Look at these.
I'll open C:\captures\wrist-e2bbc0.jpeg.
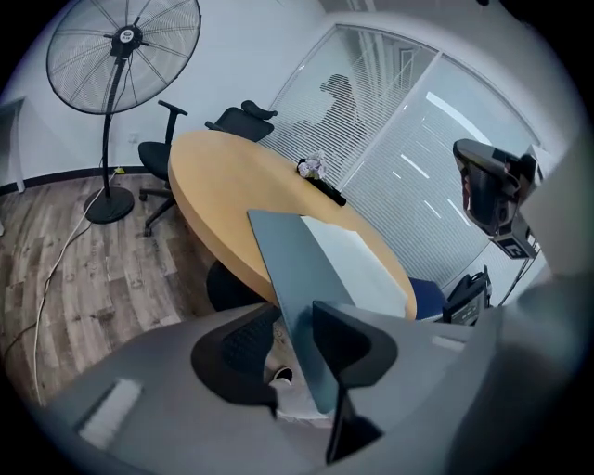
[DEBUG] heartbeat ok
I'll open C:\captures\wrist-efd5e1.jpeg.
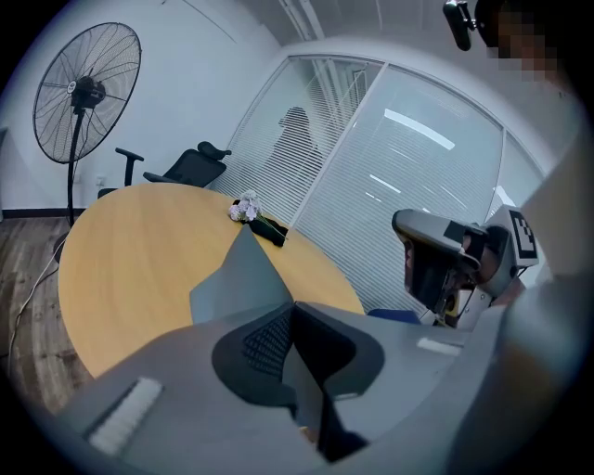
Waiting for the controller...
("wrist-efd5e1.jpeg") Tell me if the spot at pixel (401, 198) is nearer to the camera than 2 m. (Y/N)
Y
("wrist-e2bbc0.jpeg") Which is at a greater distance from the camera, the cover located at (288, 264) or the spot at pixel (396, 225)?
spot at pixel (396, 225)
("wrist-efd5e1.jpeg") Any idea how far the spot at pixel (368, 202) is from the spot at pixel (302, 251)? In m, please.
0.514
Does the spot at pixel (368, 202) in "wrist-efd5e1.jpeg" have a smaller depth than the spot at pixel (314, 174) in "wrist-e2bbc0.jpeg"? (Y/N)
N
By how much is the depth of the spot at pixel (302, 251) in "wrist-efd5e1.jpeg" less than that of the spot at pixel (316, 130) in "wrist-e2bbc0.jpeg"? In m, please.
0.311
